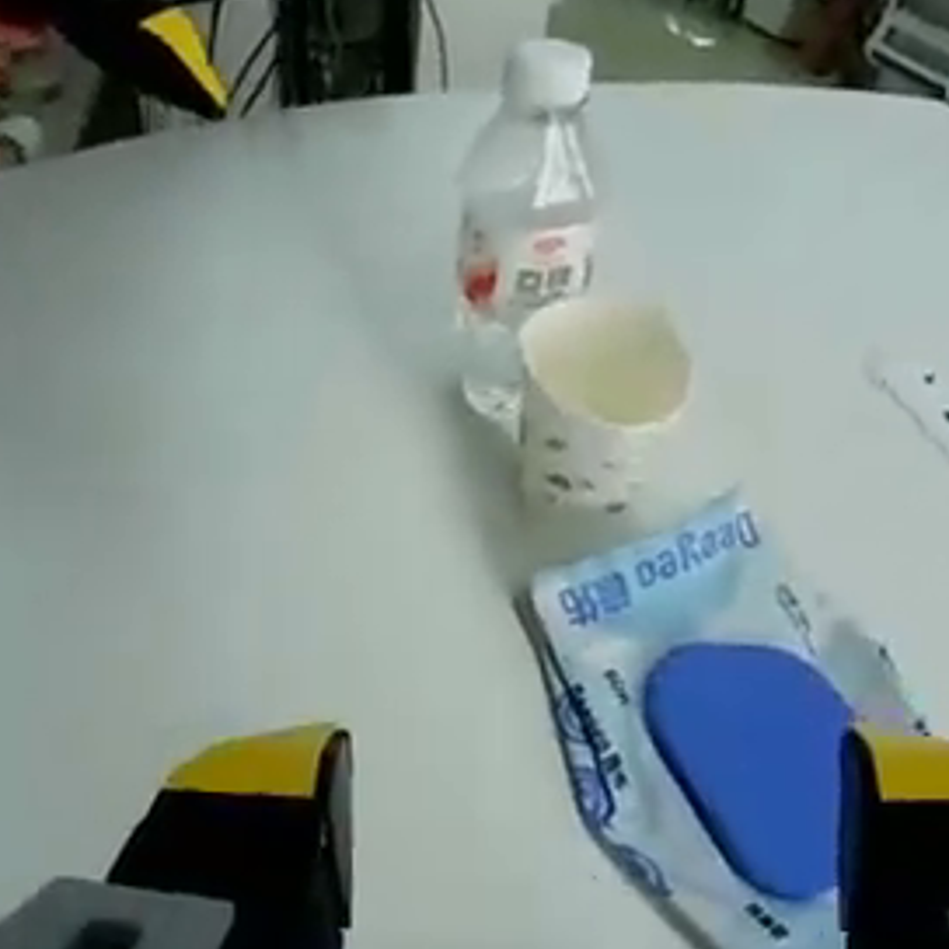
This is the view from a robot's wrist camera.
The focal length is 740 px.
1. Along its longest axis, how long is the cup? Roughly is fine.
approximately 88 millimeters
